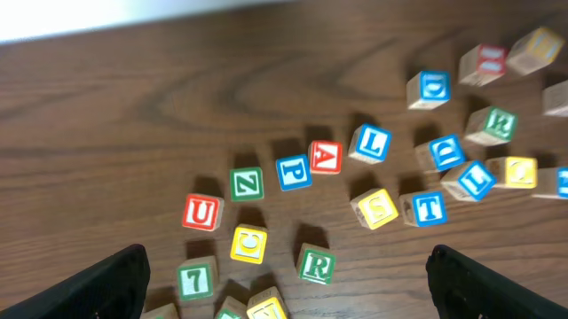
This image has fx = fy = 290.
Q: To get to the yellow-faced wooden cube at <251, 235> in this view, which way must the yellow block at <377, 207> slide, left or right?
A: left
Q: Is the 1.4 centimetres opening of the gripper wide enough for the yellow block at <377, 207>? Return a boolean.
A: false
Q: Compared with 7.4 centimetres, is the yellow-faced wooden cube at <251, 235> narrower? Return a boolean.
A: true
